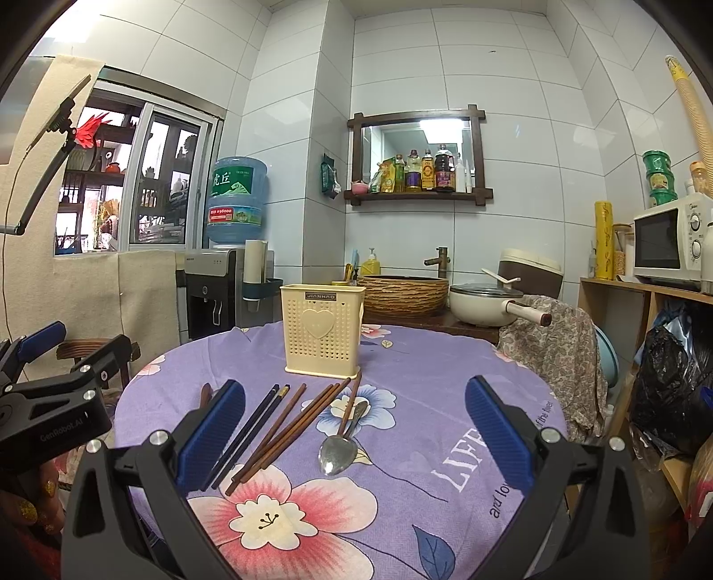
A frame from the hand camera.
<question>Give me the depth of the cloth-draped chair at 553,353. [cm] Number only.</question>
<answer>72.6</answer>
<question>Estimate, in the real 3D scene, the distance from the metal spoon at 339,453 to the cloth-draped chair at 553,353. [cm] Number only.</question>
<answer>82.4</answer>
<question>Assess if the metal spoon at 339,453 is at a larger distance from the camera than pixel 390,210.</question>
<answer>No.</answer>
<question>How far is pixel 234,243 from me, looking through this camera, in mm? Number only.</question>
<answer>1065</answer>
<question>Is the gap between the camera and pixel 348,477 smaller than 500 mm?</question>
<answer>Yes.</answer>
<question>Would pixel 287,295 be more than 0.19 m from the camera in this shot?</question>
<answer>Yes.</answer>
